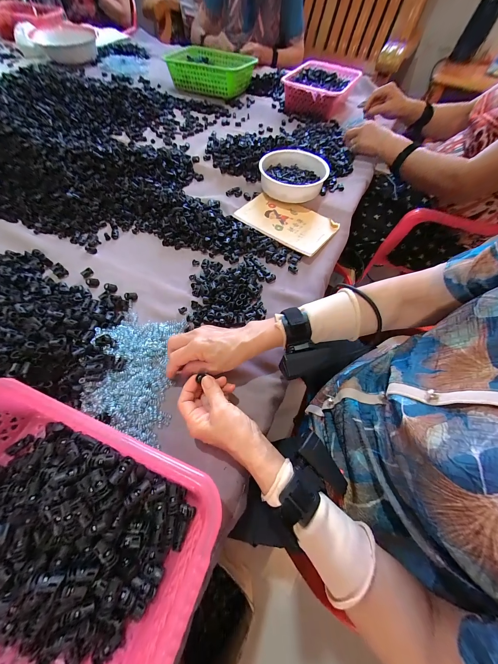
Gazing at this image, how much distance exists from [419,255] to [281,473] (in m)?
0.812

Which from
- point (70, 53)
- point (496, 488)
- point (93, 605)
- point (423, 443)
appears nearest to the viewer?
point (496, 488)

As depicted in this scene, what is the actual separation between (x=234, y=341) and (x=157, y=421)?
0.151 meters

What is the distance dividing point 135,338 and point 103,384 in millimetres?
80

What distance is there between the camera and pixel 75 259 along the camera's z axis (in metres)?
0.446

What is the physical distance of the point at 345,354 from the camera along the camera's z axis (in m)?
0.479

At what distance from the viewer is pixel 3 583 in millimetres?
213

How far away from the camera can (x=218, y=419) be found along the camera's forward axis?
0.261 metres

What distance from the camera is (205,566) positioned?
0.192m

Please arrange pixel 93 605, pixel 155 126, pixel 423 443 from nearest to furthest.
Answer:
pixel 423 443 < pixel 93 605 < pixel 155 126

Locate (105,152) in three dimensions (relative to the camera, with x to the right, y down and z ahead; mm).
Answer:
(-331, -414, 526)

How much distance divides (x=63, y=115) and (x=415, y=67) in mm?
2499

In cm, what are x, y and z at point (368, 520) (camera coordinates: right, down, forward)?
(13.7, 21.7, 26.1)

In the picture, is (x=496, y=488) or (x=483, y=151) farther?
(x=483, y=151)

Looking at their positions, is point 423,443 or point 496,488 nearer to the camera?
point 496,488

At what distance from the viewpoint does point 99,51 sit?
3.149 feet

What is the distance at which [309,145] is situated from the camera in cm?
64.3

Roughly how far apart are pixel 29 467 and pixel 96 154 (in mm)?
617

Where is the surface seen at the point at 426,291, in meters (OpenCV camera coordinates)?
(0.218, -0.049, 0.279)

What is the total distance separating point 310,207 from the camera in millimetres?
553

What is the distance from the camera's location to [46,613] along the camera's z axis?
0.665 feet

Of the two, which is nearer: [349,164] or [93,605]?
[93,605]
